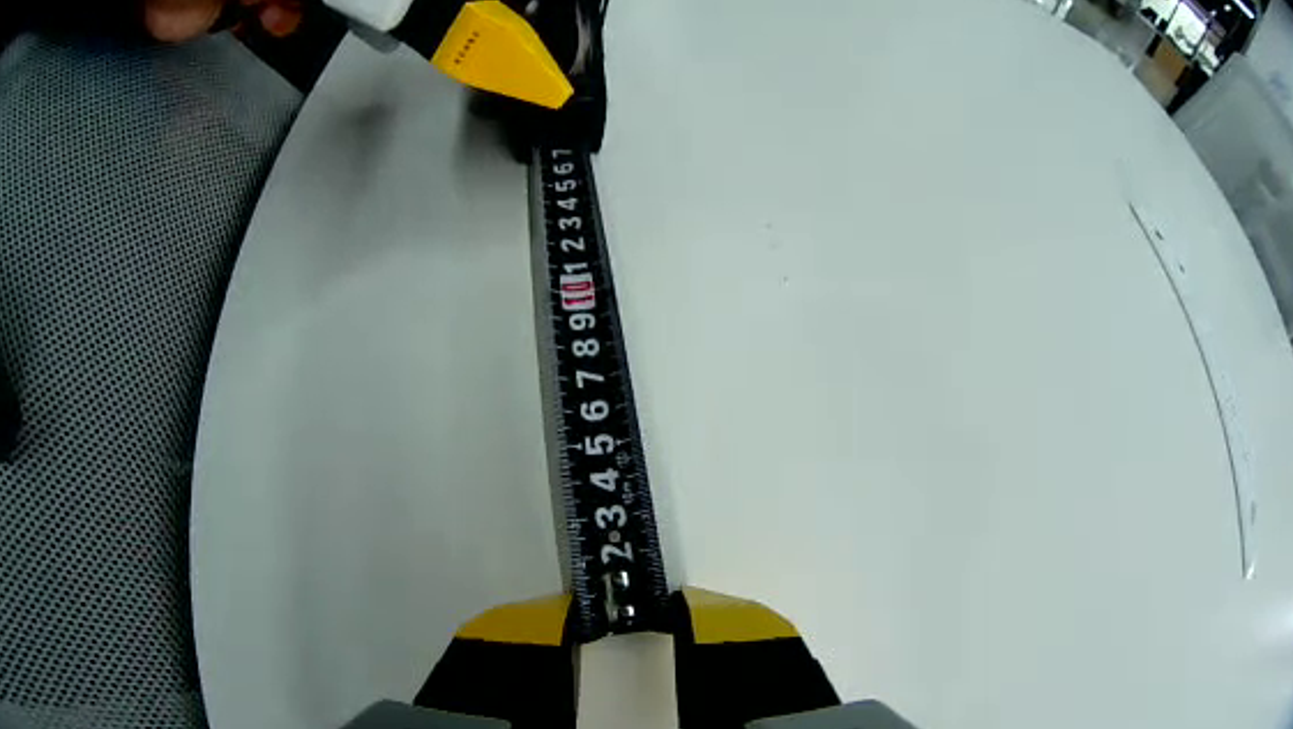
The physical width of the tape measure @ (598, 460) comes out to 2.3 cm.
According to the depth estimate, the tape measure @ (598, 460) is 12.3 cm from the camera.
